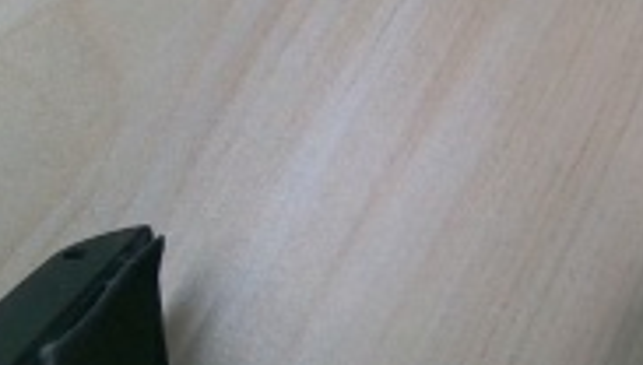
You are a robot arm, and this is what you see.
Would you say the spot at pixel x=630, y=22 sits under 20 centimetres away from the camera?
Yes
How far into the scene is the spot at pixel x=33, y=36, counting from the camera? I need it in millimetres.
Approx. 132 millimetres
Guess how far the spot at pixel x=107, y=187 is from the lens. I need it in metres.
Approx. 0.118 metres
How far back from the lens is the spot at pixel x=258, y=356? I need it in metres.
Approx. 0.105 metres
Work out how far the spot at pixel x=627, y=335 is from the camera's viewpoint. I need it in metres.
Approx. 0.102 metres
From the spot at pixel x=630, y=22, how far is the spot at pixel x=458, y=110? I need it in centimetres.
Approx. 3.4 centimetres
